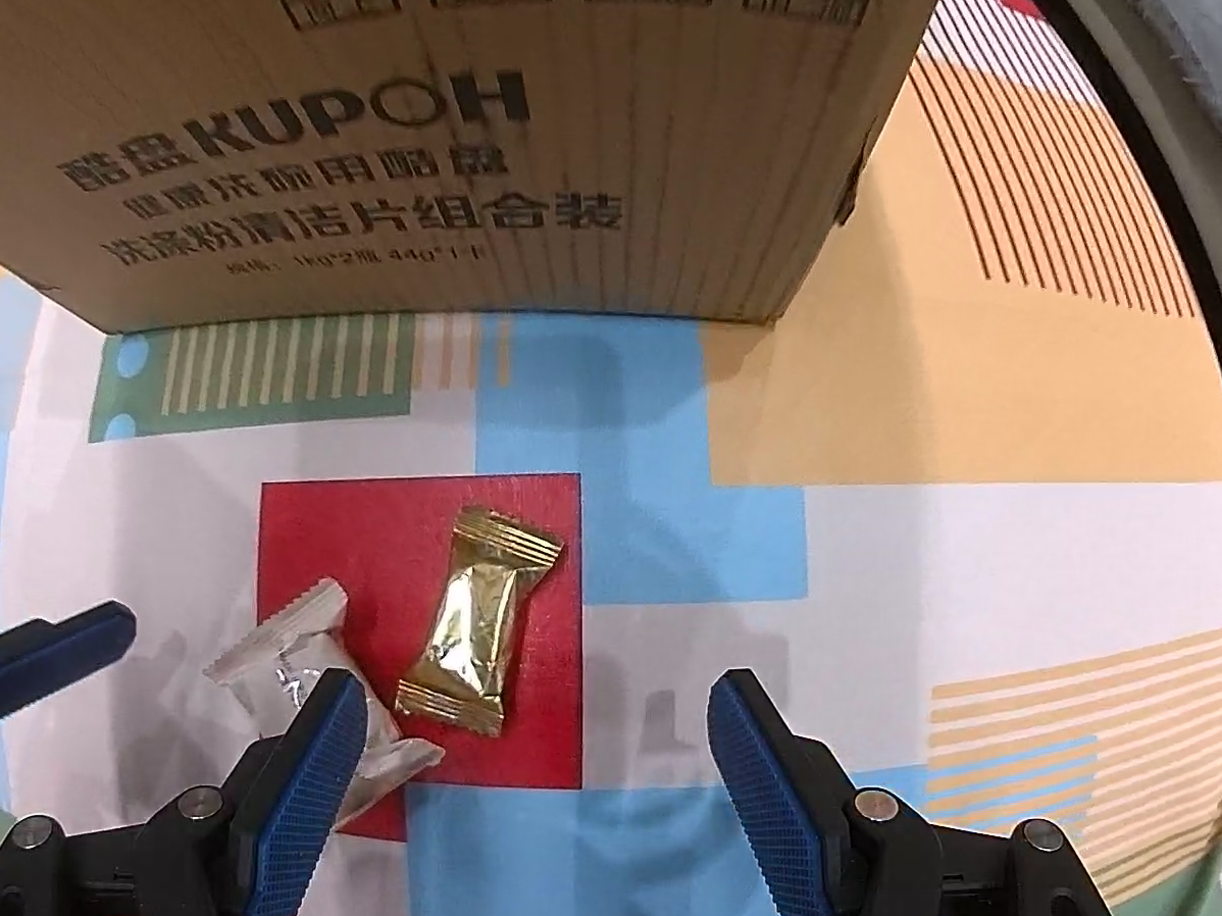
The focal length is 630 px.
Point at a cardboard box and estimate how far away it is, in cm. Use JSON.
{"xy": [264, 60], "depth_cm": 7.4}
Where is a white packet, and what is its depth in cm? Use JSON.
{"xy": [282, 659], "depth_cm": 14.5}
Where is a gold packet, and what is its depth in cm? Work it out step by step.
Pixel: (497, 553)
Opposite edges: (444, 720), (513, 518)
Span in the image = √((513 − 444)² + (720 − 518)²) = 213 px
Real span ≈ 5.5 cm
Distance from the camera = focal length × real span ÷ span in the image = 630 × 5.5 ÷ 213 = 16.3 cm
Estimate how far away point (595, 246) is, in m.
0.131
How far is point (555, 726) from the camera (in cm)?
15.8
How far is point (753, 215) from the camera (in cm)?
11.2
